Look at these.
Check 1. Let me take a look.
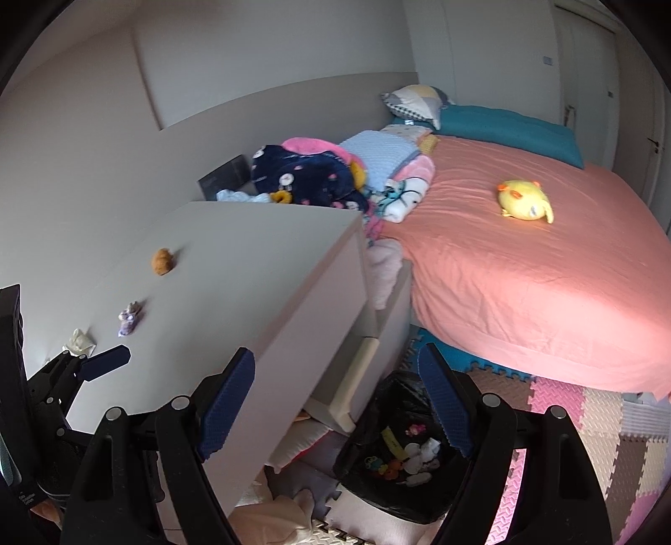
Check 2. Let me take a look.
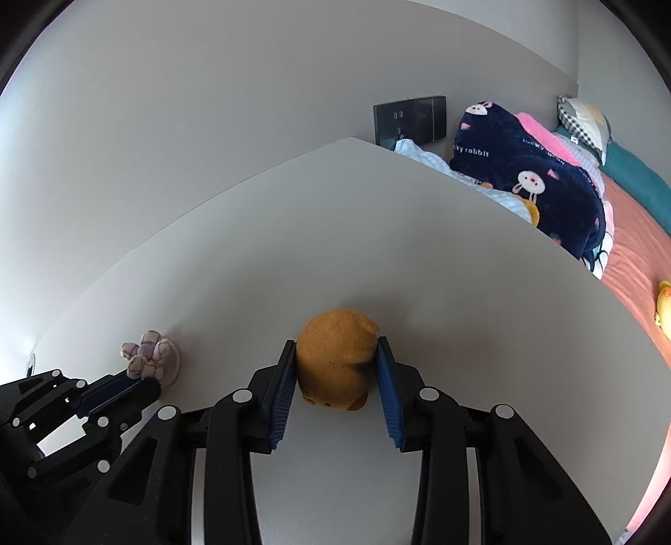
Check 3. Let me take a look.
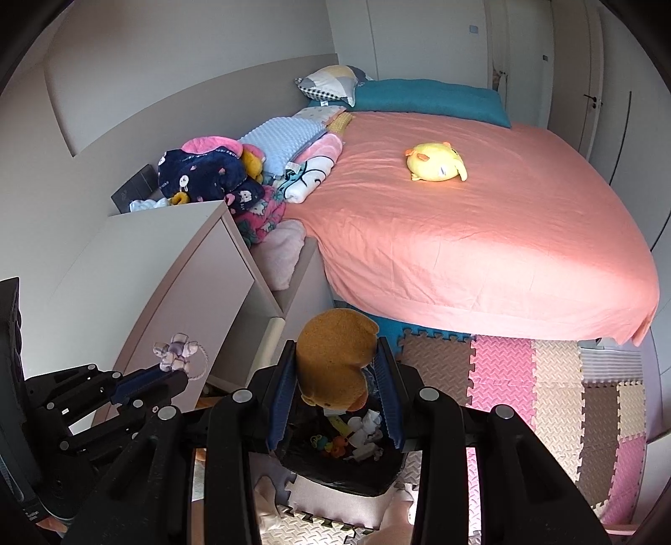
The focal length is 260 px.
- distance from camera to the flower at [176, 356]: 15.7 centimeters.
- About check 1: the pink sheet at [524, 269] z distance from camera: 57.8 centimeters.
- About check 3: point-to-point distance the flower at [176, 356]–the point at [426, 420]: 17.1 centimeters.
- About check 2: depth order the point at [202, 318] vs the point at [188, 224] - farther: The point at [188, 224].
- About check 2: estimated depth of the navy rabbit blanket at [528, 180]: 27.0 centimeters.
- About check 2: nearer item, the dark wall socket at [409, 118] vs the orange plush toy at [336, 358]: The orange plush toy.
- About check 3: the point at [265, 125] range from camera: 91.8 centimeters.
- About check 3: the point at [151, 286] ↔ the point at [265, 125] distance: 94.5 centimeters.
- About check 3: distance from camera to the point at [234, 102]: 88.2 centimeters.
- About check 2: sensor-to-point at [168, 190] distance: 22.0 centimeters.
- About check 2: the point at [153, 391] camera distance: 11.6 centimeters.
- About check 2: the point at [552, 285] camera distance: 13.4 centimeters.
